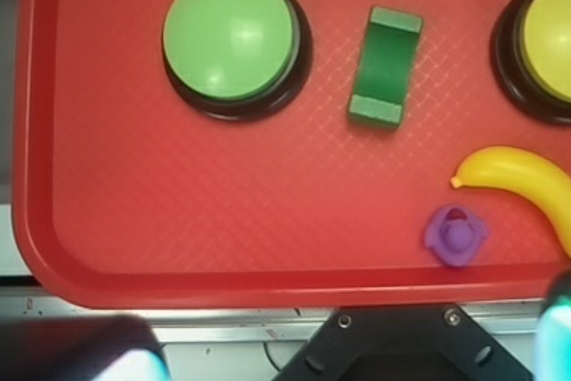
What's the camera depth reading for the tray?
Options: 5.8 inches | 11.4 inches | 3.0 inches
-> 11.4 inches
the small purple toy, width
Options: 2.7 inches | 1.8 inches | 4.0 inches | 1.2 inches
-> 1.2 inches
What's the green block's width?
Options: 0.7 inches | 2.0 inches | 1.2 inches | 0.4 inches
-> 1.2 inches
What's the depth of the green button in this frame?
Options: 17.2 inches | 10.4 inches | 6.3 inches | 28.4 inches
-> 10.4 inches
